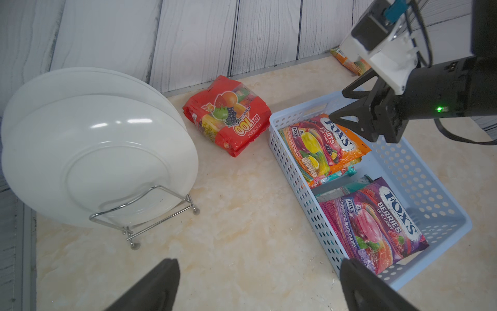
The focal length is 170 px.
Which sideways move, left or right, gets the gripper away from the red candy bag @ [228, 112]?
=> right
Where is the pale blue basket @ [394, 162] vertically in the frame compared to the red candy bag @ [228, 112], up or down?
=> down
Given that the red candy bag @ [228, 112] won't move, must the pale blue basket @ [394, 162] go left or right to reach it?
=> left
